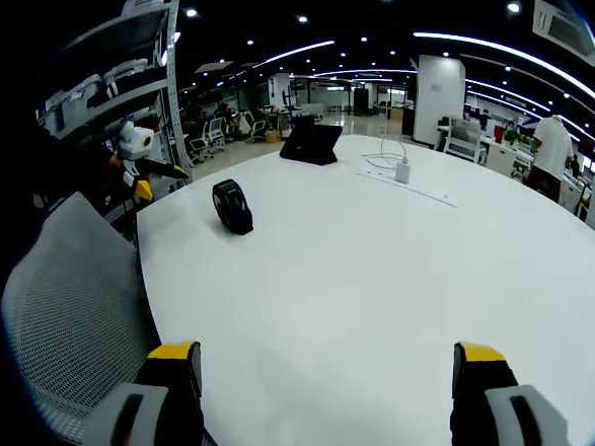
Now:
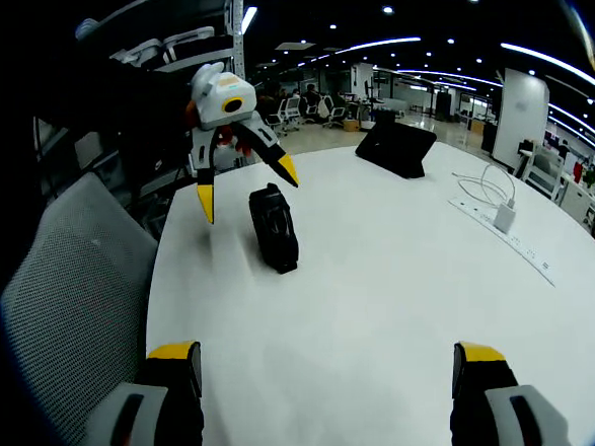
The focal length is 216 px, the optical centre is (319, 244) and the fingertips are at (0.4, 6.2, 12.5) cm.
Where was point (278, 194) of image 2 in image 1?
[232, 182]
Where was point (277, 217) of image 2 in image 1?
[235, 194]
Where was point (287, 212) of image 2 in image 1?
[241, 192]
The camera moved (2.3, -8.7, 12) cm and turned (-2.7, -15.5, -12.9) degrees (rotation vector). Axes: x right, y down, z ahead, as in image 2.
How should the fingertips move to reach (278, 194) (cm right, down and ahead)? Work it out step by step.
Match in image 1: (232, 182)
Lens distortion: too large to triangulate
Depth by eye ~ 24.9 cm
Right of the camera ~ -4.9 cm
Down from the camera ~ -6.0 cm
Offset = (right, down, depth) - fingertips = (-4.9, -6.0, 24.9) - (0.4, 6.2, 12.5) = (-5.3, -12.2, 12.4) cm
If I closed now, would that point be between the fingertips? no
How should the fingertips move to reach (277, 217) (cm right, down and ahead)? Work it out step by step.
Match in image 1: (235, 194)
Lens distortion: too large to triangulate
Depth by eye ~ 24.1 cm
Right of the camera = (x - centre x) * depth / focal length = (277 - 319) * 24.1 / 216 = -4.7 cm
Down from the camera = (y - centre y) * depth / focal length = (217 - 244) * 24.1 / 216 = -3.0 cm
Offset = (right, down, depth) - fingertips = (-4.7, -3.0, 24.1) - (0.4, 6.2, 12.5) = (-5.1, -9.2, 11.6) cm
If I closed now, would that point be between the fingertips? no
